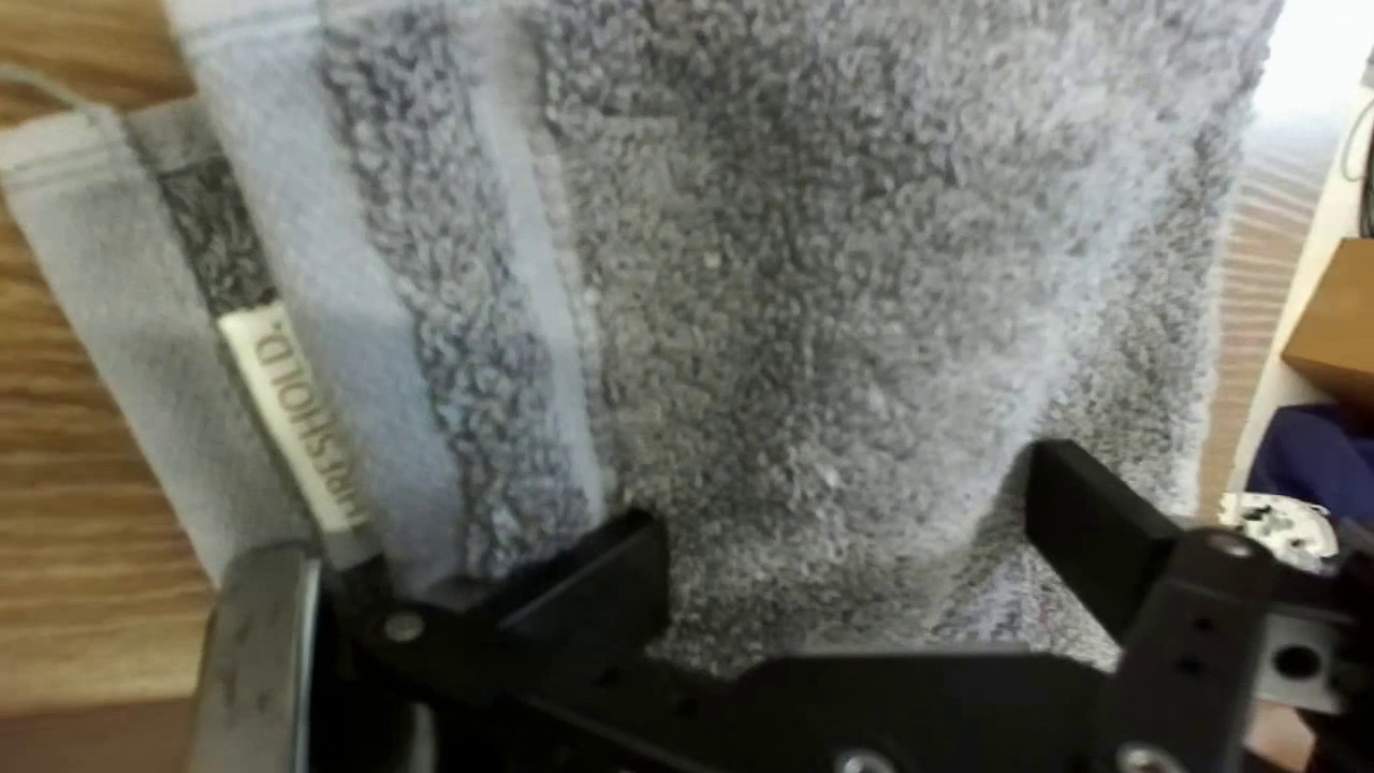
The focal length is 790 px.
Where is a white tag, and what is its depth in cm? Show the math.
Position in the image: (293, 409)
Edge pixels: (246, 309), (353, 529)
Apparent span = √((353 − 246)² + (529 − 309)²) = 245 px
Real span ≈ 3.4 cm
Depth = focal length × real span ÷ apparent span = 790 × 3.4 ÷ 245 = 11.0 cm
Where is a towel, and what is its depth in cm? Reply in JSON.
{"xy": [722, 259], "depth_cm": 12.4}
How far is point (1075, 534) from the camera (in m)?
0.144
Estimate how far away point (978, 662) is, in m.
0.094
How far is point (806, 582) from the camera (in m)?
0.146
